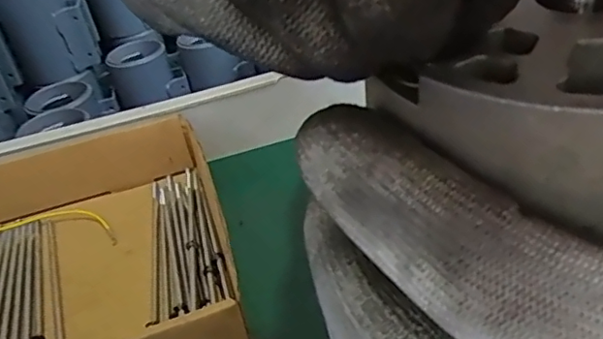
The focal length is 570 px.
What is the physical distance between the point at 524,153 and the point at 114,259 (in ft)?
1.352

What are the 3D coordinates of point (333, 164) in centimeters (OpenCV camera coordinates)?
(0.5, -0.1, 9.9)

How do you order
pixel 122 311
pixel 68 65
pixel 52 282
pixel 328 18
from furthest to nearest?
pixel 68 65 > pixel 52 282 > pixel 122 311 > pixel 328 18

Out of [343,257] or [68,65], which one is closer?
[343,257]

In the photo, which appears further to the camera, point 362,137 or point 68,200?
point 68,200

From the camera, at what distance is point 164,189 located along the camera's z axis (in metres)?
0.496

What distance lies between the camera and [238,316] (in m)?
0.325

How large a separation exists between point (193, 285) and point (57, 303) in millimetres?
103

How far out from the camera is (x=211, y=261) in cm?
40.6

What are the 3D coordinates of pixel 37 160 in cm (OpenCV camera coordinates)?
(-22.7, -0.8, 49.2)

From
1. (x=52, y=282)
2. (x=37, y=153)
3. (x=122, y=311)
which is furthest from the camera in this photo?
(x=37, y=153)

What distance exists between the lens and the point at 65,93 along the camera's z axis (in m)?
0.729

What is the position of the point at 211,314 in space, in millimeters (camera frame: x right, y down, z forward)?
(-50, 81, 319)

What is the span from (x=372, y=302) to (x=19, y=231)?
1.483ft

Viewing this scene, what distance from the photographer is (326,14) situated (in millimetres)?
92

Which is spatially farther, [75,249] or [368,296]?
[75,249]

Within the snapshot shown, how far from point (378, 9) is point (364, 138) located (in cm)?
2.3

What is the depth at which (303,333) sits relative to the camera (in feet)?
1.212

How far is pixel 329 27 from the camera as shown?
0.303 ft

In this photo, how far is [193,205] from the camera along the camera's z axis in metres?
0.468

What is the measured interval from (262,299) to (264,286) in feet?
0.045

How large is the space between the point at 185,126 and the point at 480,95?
1.454 ft

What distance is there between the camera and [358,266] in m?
0.105
